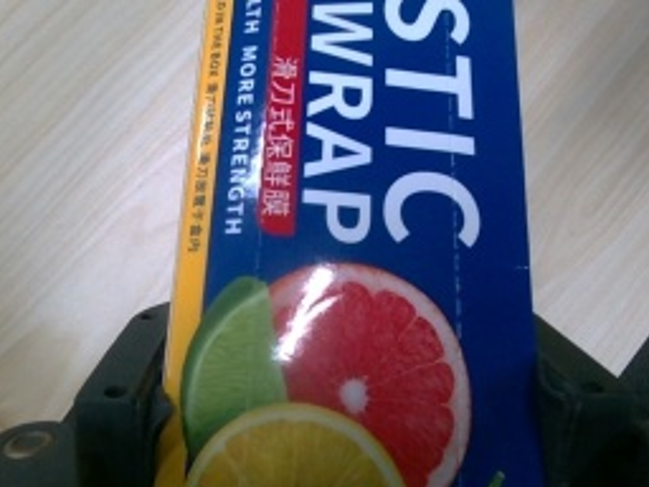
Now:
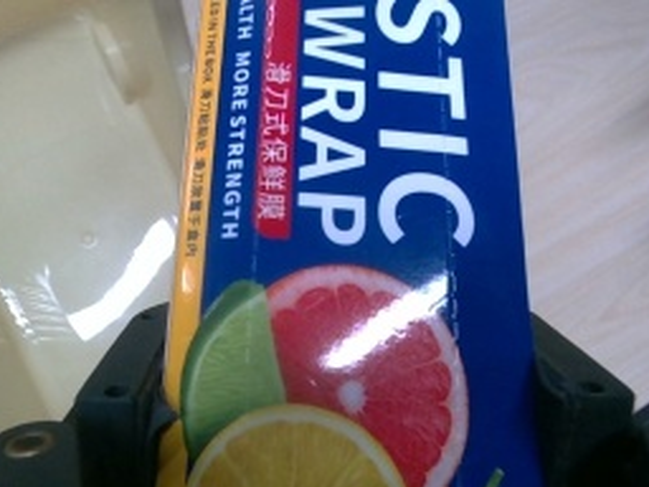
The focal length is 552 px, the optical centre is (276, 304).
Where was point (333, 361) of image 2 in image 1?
moved
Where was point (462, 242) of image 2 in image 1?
moved
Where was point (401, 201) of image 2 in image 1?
moved
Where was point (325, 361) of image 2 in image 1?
moved
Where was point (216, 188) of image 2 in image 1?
moved
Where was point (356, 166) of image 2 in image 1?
moved
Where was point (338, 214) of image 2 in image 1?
moved
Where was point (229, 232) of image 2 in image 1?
moved
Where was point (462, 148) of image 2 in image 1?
moved
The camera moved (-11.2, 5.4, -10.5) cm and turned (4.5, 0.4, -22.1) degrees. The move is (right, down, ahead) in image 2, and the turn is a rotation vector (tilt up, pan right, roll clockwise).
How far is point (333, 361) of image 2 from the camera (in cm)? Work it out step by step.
Same point in image 1: it moved, so can't triangulate
Estimated depth ≈ 7.9 cm
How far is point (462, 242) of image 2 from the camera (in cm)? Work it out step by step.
Same point in image 1: it moved, so can't triangulate
Estimated depth ≈ 8.7 cm
